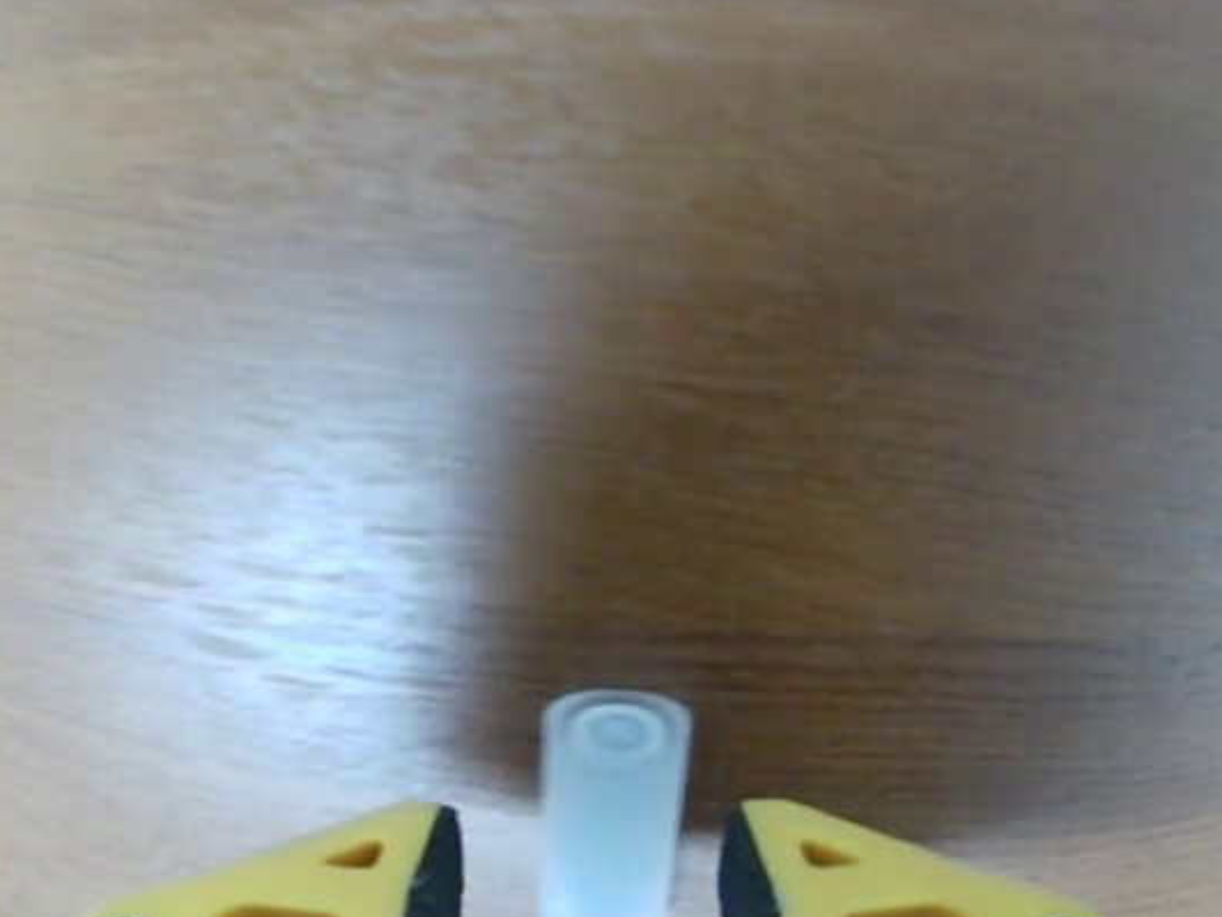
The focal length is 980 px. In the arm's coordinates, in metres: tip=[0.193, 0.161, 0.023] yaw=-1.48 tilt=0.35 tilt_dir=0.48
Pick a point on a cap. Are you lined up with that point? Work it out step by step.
Cap: pixel (612, 789)
Going straight down, the gripper lands at: (651, 752)
Error right in the picture ≈ -0.005 m
Error up in the picture ≈ -0.006 m
Picture right, in the arm's axes = (cos(yaw), sin(yaw)) = (cos(-1.48), sin(-1.48)) = (0.091, -0.996)
Picture up, in the arm's axes = (-sin(yaw), cos(yaw)) = (0.996, 0.091)
Move = error right · picture right + error up · picture up = -0.005 · (0.091, -0.996) + (-0.006) · (0.996, 0.091) = (-0.006, 0.004) m
Goal = tip + move = (0.193, 0.161) + (-0.006, 0.004) = (0.187, 0.165) m
Distance to move = √((-0.006)² + 0.004²) = 0.007 m
Lined up (within 0.02 m)? 0.007 < 0.02, so yes
